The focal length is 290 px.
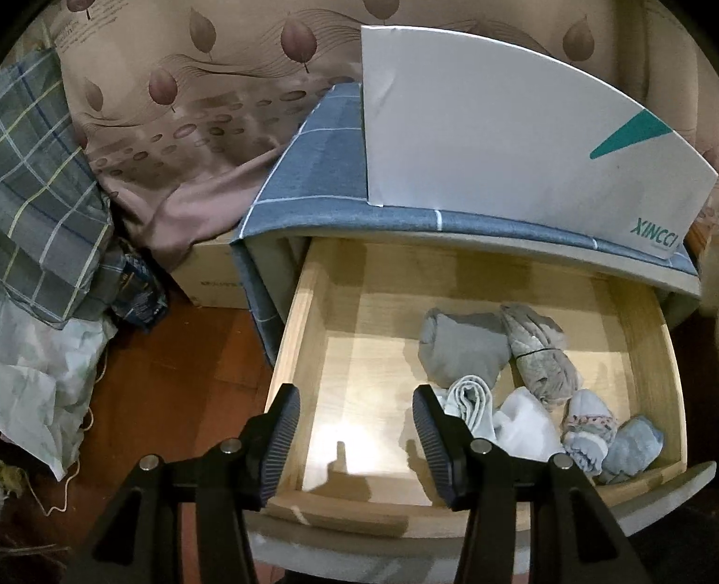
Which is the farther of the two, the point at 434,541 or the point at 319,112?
the point at 319,112

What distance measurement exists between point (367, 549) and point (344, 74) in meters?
0.590

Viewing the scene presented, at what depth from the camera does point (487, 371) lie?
23.4 centimetres

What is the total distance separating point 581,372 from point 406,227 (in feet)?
0.866

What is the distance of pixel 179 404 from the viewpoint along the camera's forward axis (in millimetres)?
546

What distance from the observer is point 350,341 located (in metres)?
0.280

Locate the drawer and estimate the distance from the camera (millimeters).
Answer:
[313, 327], 237 millimeters

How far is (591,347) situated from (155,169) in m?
0.849

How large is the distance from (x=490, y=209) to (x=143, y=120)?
632mm

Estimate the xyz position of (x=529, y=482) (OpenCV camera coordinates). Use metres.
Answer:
(0.049, 0.053, 0.058)

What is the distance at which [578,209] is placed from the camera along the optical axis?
15.2 cm

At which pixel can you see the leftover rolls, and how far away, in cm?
(468, 350), 23.6 cm

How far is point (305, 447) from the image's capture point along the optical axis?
0.714ft

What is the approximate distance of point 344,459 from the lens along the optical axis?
0.214 meters

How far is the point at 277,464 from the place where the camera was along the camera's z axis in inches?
3.03

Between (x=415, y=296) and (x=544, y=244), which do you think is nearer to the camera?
(x=544, y=244)

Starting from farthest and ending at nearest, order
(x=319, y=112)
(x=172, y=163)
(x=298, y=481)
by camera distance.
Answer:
(x=172, y=163) > (x=319, y=112) > (x=298, y=481)

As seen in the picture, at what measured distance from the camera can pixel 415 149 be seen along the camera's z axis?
148mm

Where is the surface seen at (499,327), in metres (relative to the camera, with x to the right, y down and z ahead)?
(0.133, 0.032, 0.249)
